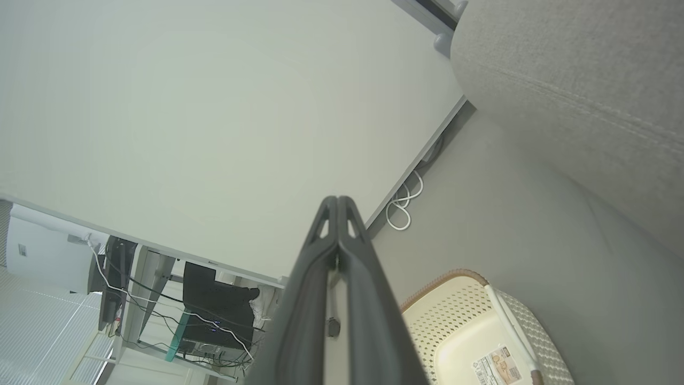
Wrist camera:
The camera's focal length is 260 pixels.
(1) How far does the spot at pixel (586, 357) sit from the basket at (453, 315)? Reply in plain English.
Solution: About 205 mm, straight-line.
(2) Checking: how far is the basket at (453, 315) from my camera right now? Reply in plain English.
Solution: Roughly 512 mm.
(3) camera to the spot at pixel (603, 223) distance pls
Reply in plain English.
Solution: It's roughly 404 mm from the lens.
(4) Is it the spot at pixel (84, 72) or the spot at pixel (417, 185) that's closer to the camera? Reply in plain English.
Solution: It's the spot at pixel (84, 72).
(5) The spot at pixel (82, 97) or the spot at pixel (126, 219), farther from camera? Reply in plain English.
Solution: Farther: the spot at pixel (126, 219)
